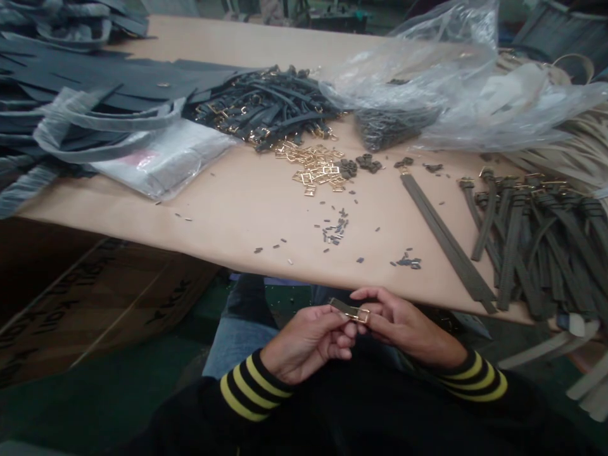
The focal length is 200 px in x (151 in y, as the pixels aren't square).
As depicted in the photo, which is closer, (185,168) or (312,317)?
(312,317)

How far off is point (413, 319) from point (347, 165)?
35.0 cm

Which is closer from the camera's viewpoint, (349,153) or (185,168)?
(185,168)

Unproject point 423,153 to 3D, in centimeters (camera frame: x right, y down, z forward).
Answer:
(25.9, -21.3, 41.7)

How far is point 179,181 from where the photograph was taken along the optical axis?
0.39 m

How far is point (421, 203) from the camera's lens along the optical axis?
342mm

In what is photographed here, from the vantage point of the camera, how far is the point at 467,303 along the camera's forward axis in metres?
0.25

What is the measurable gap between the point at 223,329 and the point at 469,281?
52.9cm

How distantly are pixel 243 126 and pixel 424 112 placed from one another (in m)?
0.37

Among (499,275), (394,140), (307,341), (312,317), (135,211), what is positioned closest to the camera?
(307,341)

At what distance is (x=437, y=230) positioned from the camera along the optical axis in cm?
30.9

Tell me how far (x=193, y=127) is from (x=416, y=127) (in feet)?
1.48

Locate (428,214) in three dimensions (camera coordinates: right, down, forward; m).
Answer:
(0.214, -0.029, 0.327)

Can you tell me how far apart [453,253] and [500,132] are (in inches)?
13.40

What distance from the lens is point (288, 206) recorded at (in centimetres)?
35.2

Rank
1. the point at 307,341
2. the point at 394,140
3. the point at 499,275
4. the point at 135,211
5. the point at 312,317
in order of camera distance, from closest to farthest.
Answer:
the point at 307,341 → the point at 312,317 → the point at 499,275 → the point at 135,211 → the point at 394,140

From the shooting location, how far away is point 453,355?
17.6cm

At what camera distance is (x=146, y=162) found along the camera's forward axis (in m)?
0.36

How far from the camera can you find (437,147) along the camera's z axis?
39.6 centimetres

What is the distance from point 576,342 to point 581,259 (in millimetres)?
142

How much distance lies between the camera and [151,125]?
1.215ft

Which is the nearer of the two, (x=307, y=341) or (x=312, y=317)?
(x=307, y=341)

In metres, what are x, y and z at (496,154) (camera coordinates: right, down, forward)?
(0.410, -0.206, 0.400)
